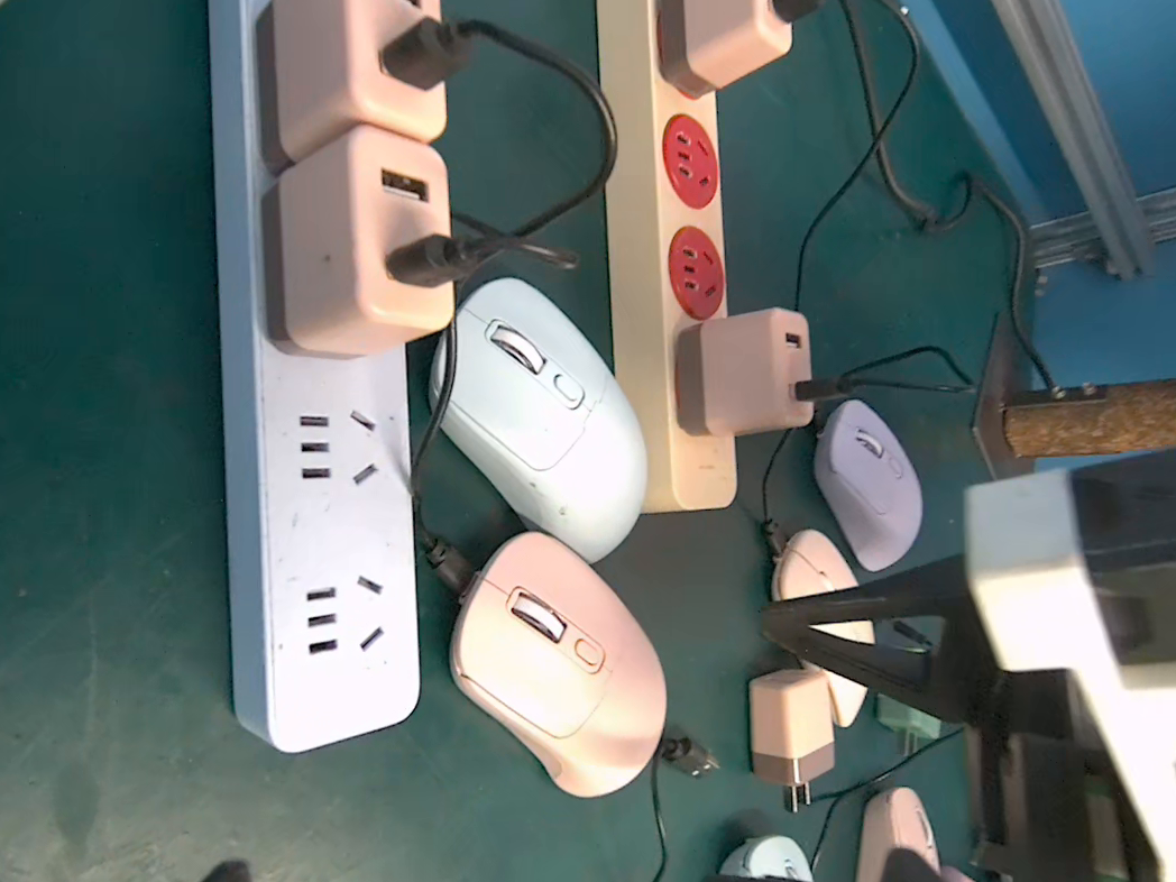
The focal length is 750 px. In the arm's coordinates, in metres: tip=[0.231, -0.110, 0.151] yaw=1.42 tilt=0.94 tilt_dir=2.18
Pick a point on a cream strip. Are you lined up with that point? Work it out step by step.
Cream strip: at (628, 232)
Spot straight below the gripper: (184, 703)
Offset right in the picture ≈ 0.156 m
Offset up in the picture ≈ 0.154 m
Picture right, in the arm's axes = (cos(yaw), sin(yaw)) = (cos(1.42), sin(1.42)) = (0.150, 0.989)
Picture up, in the arm's axes = (-sin(yaw), cos(yaw)) = (-0.989, 0.150)
Move = offset right · picture right + offset up · picture up = 0.156 · (0.150, 0.989) + 0.154 · (-0.989, 0.150) = (-0.129, 0.177) m
Goal = tip + move = (0.231, -0.110) + (-0.129, 0.177) = (0.102, 0.067) m
Length of the move = √((-0.129)² + 0.177²) = 0.219 m
Lined up (within 0.02 m)? 0.219 ≥ 0.02, so no
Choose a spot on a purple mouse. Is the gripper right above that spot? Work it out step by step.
Purple mouse: at (870, 468)
Spot straight below the gripper: (184, 703)
Offset right in the picture ≈ 0.345 m
Offset up in the picture ≈ 0.075 m
Picture right, in the arm's axes = (cos(yaw), sin(yaw)) = (cos(1.42), sin(1.42)) = (0.150, 0.989)
Picture up, in the arm's axes = (-sin(yaw), cos(yaw)) = (-0.989, 0.150)
Move = offset right · picture right + offset up · picture up = 0.345 · (0.150, 0.989) + 0.075 · (-0.989, 0.150) = (-0.022, 0.352) m
Goal = tip + move = (0.231, -0.110) + (-0.022, 0.352) = (0.209, 0.242) m
Length of the move = √((-0.022)² + 0.352²) = 0.353 m
Lined up (within 0.02 m)? 0.353 ≥ 0.02, so no
